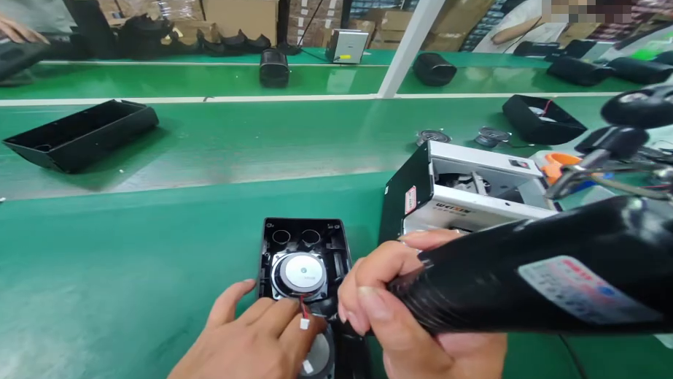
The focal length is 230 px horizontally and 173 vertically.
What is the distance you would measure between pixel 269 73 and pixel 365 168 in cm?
53.3

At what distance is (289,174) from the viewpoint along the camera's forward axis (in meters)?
0.413

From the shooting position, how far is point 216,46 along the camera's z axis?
2.801ft

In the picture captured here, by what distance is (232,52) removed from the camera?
2.783 ft

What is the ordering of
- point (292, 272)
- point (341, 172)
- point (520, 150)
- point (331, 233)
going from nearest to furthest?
point (292, 272) < point (331, 233) < point (341, 172) < point (520, 150)

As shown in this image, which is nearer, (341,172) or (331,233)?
(331,233)

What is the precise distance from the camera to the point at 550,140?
2.315 ft

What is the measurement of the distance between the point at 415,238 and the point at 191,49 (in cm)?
125.3

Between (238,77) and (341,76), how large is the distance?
48.0cm

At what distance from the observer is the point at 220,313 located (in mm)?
181

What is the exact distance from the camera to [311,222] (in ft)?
1.019

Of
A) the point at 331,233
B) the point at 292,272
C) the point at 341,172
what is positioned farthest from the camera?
the point at 341,172

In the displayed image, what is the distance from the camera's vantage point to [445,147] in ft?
1.018

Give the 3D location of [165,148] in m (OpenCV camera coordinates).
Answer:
(-0.355, -0.111, 0.412)

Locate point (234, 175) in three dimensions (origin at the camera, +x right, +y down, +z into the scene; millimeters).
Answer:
(-186, -33, 391)

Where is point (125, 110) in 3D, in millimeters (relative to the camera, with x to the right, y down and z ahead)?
(-430, -215, 381)

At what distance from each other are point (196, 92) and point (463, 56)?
5.400 ft

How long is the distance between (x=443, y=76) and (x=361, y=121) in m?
0.489

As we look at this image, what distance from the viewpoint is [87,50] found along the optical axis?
23.48 inches

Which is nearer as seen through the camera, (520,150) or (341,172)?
(341,172)

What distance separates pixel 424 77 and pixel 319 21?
272.3cm

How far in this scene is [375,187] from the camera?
1.436 feet
